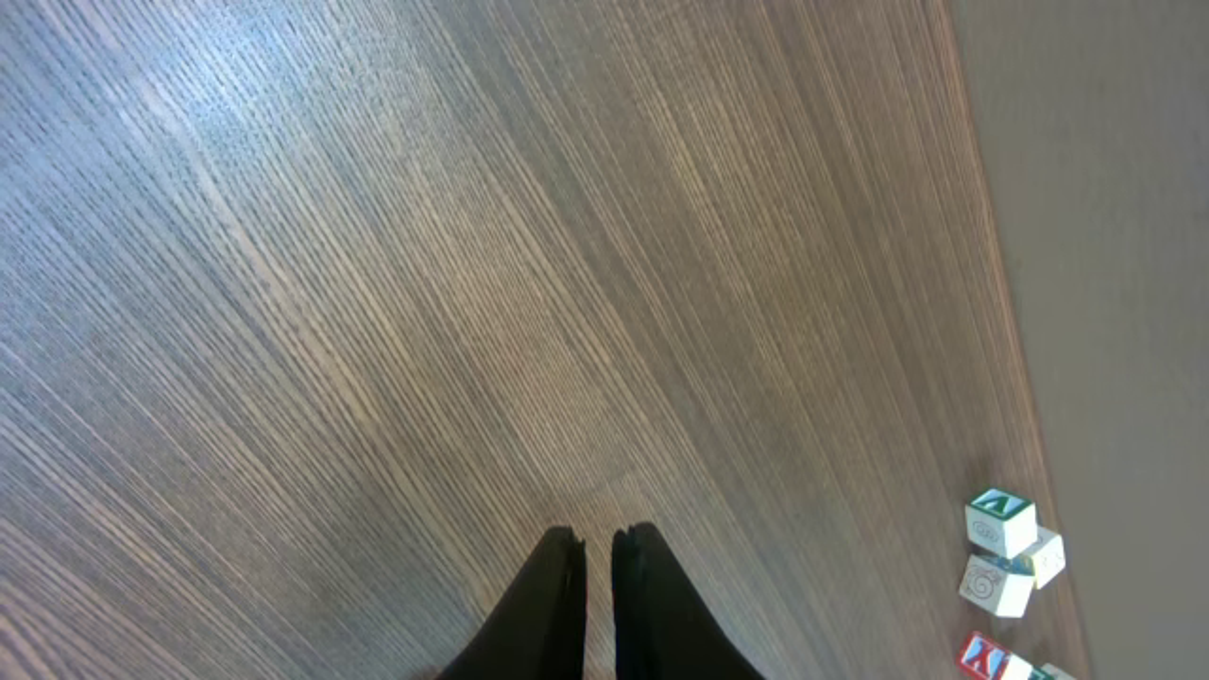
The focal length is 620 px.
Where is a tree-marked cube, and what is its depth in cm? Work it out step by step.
Location: (1002, 512)
Edge pixels: (992, 550), (1010, 495)
Size in the image = √((1010 - 992)² + (550 - 495)²) = 58 px
True size ≈ 3.9 cm
Depth = focal length × true size / size in the image = 620 × 3.9 / 58 = 41.7 cm
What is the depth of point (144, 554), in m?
0.23
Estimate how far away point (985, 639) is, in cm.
43.9
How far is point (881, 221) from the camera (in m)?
0.35
